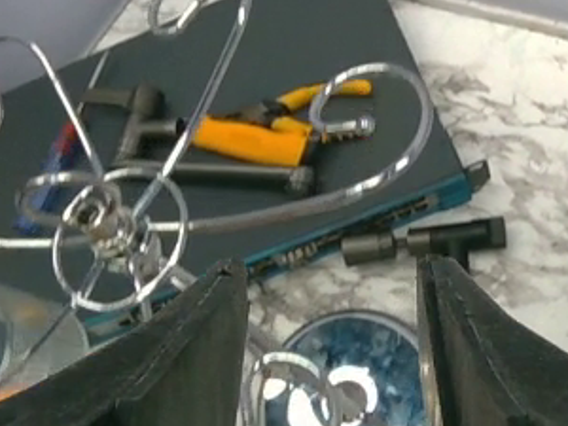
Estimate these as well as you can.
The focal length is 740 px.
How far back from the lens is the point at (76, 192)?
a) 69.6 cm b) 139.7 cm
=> a) 69.6 cm
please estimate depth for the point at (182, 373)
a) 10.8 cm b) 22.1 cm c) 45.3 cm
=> a) 10.8 cm
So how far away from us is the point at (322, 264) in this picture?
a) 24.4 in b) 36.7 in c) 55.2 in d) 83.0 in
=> a) 24.4 in
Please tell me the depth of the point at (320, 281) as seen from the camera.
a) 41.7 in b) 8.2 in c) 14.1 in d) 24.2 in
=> d) 24.2 in
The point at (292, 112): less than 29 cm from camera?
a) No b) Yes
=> a) No
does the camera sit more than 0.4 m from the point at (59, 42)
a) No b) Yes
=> b) Yes
